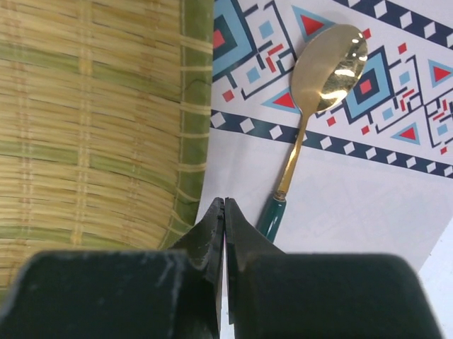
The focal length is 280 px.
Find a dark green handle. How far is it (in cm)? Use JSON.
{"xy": [271, 217], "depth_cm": 18.1}
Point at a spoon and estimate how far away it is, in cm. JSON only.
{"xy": [329, 66], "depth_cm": 13.3}
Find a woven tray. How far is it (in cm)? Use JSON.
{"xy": [106, 78], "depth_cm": 12.2}
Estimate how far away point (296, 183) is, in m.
0.18
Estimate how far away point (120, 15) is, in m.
0.11
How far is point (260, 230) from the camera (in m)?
0.18
